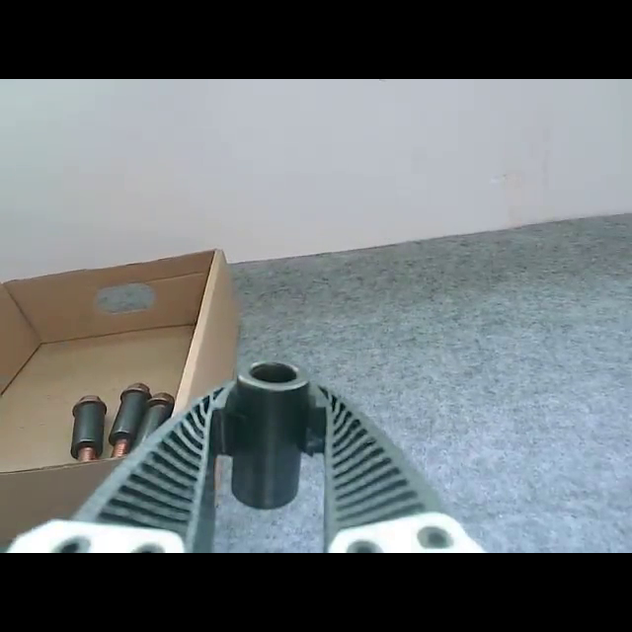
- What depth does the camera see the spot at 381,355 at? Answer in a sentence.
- It's about 33.2cm away.
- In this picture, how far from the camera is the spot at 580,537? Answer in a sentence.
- It's about 20.6cm away.
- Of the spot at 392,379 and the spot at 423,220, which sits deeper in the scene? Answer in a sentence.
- My answer is the spot at 423,220.
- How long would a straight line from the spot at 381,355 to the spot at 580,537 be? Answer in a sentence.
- It's about 16.4cm.
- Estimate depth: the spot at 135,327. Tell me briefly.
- Roughly 39.2cm.
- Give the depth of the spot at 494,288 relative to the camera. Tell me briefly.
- About 38.2cm.
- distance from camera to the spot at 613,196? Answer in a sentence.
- Its depth is about 43.7cm.
